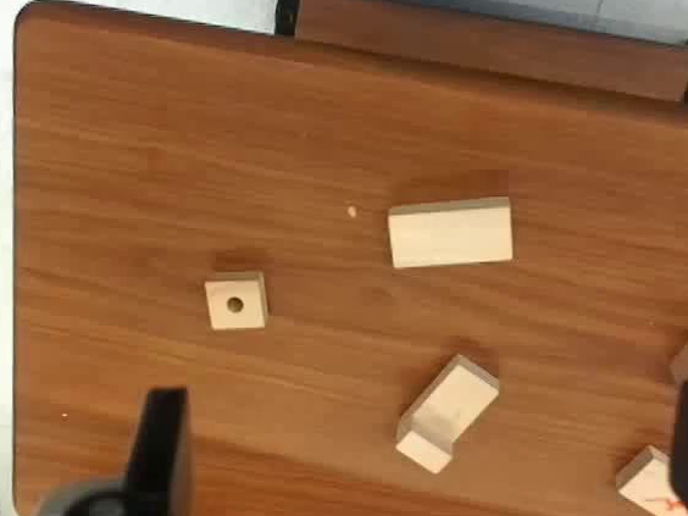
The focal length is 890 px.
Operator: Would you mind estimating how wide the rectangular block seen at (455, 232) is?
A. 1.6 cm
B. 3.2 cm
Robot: B
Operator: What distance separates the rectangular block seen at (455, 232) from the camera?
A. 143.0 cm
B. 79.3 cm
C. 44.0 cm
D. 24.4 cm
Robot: C
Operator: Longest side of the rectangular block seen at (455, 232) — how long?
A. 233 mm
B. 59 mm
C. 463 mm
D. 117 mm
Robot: B
